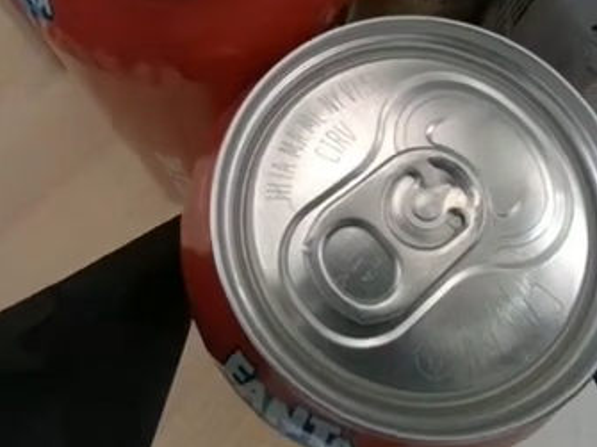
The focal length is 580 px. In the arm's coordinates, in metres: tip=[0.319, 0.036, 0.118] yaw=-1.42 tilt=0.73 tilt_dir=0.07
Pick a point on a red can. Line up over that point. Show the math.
Red can: at (428, 232)
Spot straight below the gripper: (370, 239)
Error right in the picture ~ 0.001 m
Error up in the picture ~ -0.007 m
Picture right, in the arm's axes = (cos(yaw), sin(yaw)) = (cos(-1.42), sin(-1.42)) = (0.150, -0.989)
Picture up, in the arm's axes = (-sin(yaw), cos(yaw)) = (0.989, 0.150)
Move = error right * picture right + error up * picture up = 0.001 * (0.150, -0.989) + (-0.007) * (0.989, 0.150) = (-0.007, -0.002) m
Goal = tip + move = (0.319, 0.036) + (-0.007, -0.002) = (0.312, 0.034) m
Distance to move = sqrt((-0.007)**2 + (-0.002)**2) = 0.007 m
Lined up to begin with (within 0.02 m)? 0.007 < 0.02, so yes
